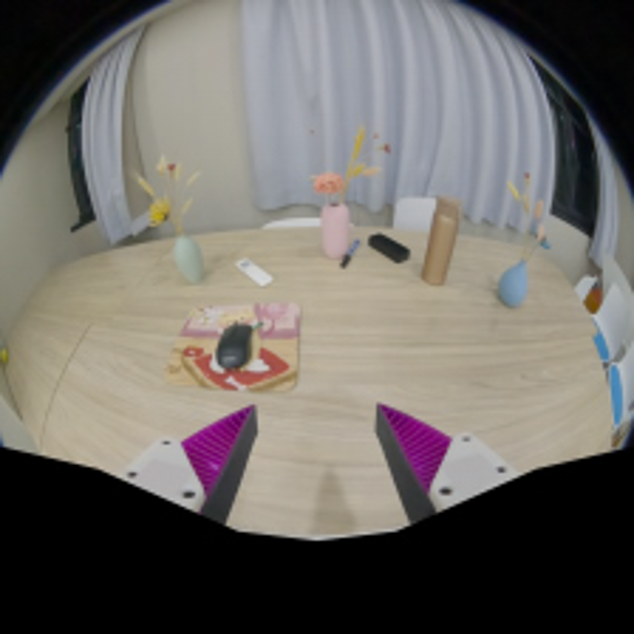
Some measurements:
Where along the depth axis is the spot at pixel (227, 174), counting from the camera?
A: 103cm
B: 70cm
A

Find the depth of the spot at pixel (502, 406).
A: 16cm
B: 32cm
B

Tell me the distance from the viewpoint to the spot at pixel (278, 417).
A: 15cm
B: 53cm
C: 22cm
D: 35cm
D

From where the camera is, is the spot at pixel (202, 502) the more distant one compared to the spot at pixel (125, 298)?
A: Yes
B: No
B

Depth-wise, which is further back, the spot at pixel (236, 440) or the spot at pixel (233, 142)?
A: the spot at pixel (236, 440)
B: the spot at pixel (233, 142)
B

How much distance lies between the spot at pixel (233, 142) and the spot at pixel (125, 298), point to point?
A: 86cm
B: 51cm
A

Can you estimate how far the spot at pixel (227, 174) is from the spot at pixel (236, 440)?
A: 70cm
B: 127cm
B

